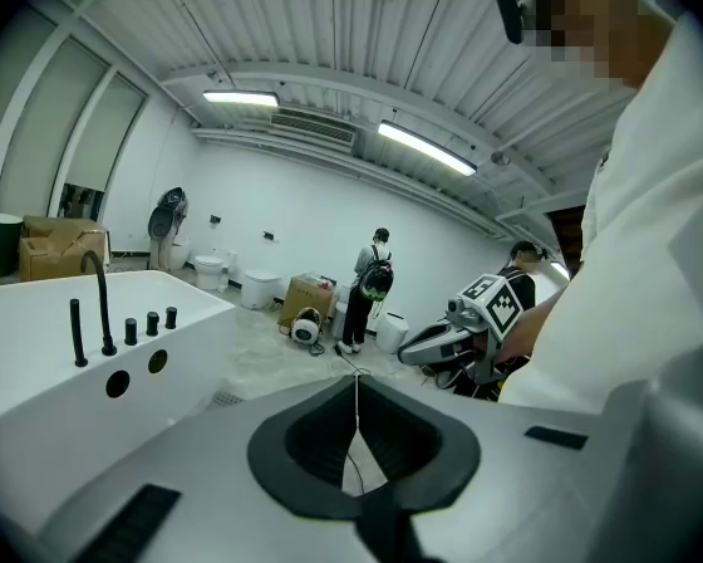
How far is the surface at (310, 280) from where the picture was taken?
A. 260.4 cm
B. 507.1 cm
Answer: A.
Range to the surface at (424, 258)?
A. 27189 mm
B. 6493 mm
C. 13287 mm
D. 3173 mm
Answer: D.
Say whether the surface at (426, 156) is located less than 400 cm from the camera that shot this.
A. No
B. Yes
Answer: B.
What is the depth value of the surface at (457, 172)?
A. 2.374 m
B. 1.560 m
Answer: A.
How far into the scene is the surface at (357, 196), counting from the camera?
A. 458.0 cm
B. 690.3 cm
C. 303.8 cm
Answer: C.
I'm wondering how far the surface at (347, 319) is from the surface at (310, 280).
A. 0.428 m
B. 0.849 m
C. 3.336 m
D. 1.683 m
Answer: B.
